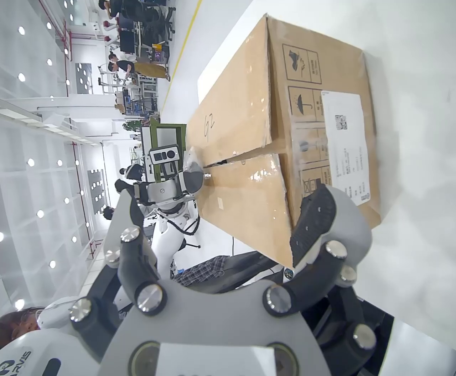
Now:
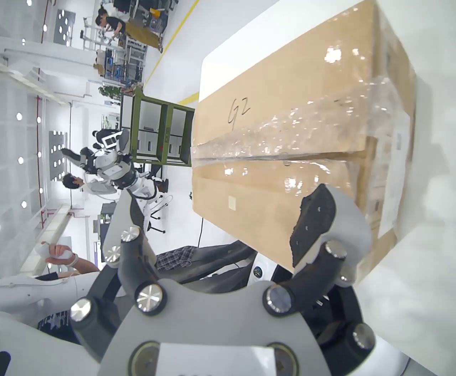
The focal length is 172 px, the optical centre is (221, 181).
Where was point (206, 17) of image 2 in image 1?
[200, 39]
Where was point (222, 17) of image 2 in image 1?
[214, 36]
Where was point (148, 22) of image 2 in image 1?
[153, 57]
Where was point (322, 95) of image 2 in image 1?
[249, 102]
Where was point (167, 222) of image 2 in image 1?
[201, 237]
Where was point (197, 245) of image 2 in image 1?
[230, 255]
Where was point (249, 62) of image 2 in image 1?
hidden
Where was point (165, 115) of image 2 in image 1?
[180, 137]
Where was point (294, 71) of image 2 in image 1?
[231, 87]
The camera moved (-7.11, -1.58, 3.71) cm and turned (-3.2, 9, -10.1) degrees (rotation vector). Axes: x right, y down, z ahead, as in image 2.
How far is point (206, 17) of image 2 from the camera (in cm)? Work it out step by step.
Match in image 1: (200, 39)
Lens distortion: too large to triangulate
Depth by eye ≈ 206.1 cm
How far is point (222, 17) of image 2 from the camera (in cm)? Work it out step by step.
Match in image 1: (214, 36)
Lens distortion: too large to triangulate
Depth by eye ≈ 174.1 cm
